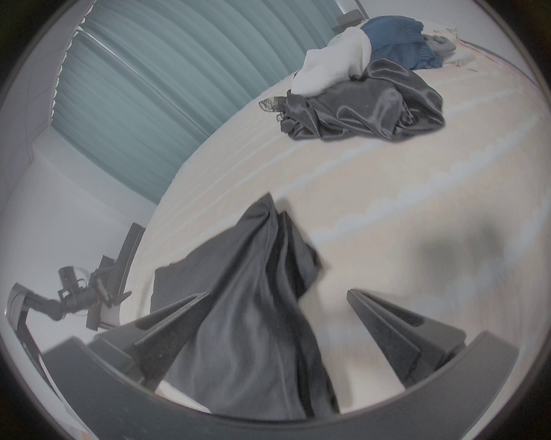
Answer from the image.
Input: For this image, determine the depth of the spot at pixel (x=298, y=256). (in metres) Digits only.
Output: 0.113
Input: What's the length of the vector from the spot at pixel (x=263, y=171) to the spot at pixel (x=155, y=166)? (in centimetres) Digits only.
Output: 212.3
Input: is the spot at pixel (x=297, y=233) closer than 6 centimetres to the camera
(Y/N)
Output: N
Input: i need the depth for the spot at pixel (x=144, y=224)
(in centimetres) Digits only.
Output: 186.8
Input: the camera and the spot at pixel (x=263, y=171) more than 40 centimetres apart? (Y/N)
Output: N
